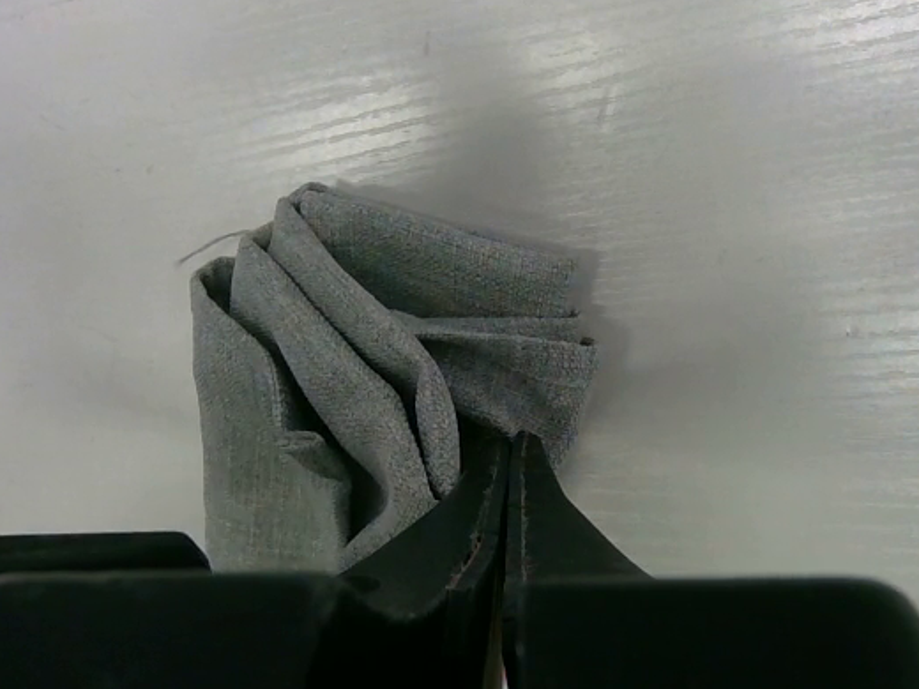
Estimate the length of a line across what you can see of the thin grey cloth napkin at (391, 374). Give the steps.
Real size ≈ 9.9 cm
Edges: (197, 384), (596, 364)
Apparent size = √((596 − 197)² + (384 − 364)²) = 400 px
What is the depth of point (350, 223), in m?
0.164
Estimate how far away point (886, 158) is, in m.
0.139
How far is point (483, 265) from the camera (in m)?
0.161
